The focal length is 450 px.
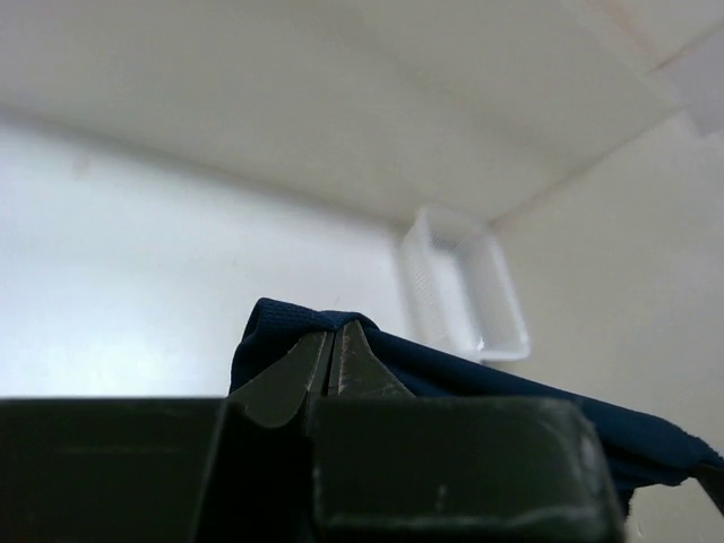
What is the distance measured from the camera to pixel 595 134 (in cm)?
82.9

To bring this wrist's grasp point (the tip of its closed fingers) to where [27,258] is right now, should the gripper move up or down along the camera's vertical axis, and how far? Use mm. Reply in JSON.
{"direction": "up", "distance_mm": 38}

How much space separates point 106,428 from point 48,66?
0.70 m

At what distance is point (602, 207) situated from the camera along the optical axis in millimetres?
910

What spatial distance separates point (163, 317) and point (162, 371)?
0.248 ft

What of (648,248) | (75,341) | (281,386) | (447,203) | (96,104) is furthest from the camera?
(447,203)

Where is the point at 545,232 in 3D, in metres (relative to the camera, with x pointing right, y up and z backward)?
(0.437, 0.098, -1.004)

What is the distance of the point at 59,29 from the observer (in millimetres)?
515

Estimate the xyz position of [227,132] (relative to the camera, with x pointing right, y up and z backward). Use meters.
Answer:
(-0.199, 0.227, -0.702)

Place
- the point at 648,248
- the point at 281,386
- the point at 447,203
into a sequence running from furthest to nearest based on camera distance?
1. the point at 447,203
2. the point at 648,248
3. the point at 281,386

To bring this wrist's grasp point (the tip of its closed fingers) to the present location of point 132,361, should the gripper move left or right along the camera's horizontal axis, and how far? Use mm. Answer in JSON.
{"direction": "left", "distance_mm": 278}

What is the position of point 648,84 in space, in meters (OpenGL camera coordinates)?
(0.492, 0.319, -0.731)

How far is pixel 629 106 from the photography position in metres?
0.77

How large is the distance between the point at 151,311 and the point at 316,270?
0.30 meters

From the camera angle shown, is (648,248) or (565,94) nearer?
(565,94)

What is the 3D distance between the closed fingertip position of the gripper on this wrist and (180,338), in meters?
0.53

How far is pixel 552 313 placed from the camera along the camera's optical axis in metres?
0.97

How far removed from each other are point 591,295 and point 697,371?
22.2 centimetres

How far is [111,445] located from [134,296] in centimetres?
63.4

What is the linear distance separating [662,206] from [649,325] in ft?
0.73

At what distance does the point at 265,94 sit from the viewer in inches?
25.23

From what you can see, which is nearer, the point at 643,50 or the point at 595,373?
the point at 643,50

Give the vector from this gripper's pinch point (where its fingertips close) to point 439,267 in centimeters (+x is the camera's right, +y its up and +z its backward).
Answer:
(20.7, 3.6, -89.3)

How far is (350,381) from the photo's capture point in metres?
0.09

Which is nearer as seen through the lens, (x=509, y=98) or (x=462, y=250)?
(x=509, y=98)

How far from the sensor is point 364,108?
0.69 m

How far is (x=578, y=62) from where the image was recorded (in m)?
0.66
